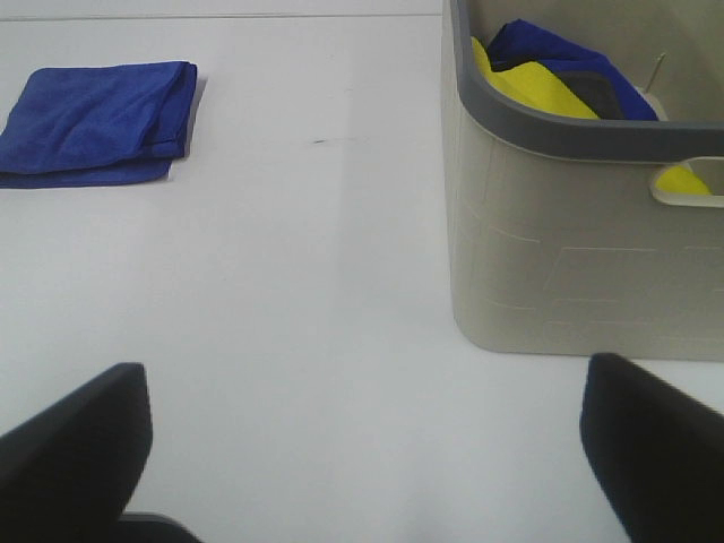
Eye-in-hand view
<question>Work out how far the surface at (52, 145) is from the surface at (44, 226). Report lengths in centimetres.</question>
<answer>8.5 cm or so.</answer>
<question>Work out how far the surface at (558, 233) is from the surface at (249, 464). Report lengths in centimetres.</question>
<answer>23.0 cm or so.</answer>
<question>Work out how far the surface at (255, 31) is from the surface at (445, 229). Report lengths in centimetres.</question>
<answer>37.6 cm or so.</answer>
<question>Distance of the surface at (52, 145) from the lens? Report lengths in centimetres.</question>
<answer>About 51.9 cm from the camera.</answer>
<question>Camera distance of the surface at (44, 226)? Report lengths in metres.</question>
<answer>0.484 m.</answer>
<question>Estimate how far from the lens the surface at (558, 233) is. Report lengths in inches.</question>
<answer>The camera is 11.1 in from the surface at (558, 233).</answer>
